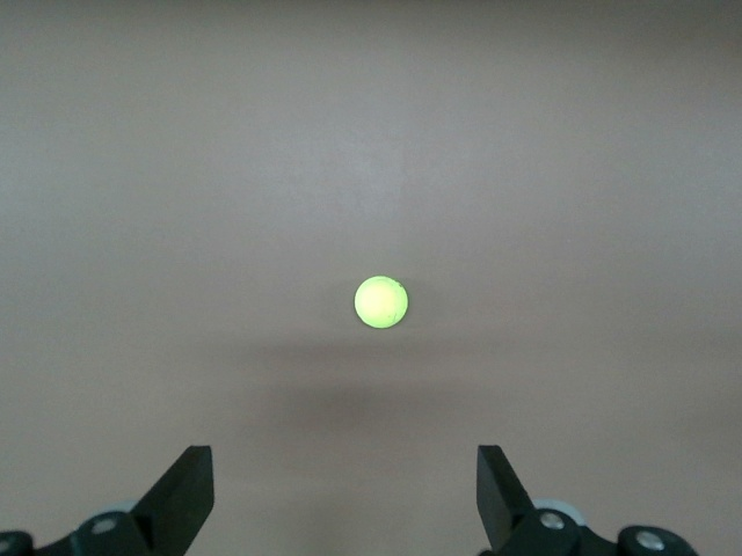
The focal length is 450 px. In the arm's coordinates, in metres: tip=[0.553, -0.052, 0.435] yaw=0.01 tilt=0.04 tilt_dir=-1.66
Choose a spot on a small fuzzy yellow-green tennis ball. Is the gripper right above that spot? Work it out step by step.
Small fuzzy yellow-green tennis ball: at (379, 295)
Spot straight below the gripper: (367, 293)
Offset right in the image ≈ 0.015 m
Offset up in the image ≈ -0.003 m
Image right, in the arm's axes = (cos(yaw), sin(yaw)) = (cos(0.01), sin(0.01)) = (1.000, 0.010)
Image up, in the arm's axes = (-sin(yaw), cos(yaw)) = (-0.010, 1.000)
Move = offset right · image right + offset up · image up = 0.015 · (1.000, 0.010) + (-0.003) · (-0.010, 1.000) = (0.015, -0.003) m
New position = tip + move = (0.553, -0.052) + (0.015, -0.003) = (0.568, -0.055) m
Distance to move = √(0.015² + (-0.003)²) = 0.015 m
Lined up (within 0.02 m)? 0.015 < 0.02, so yes
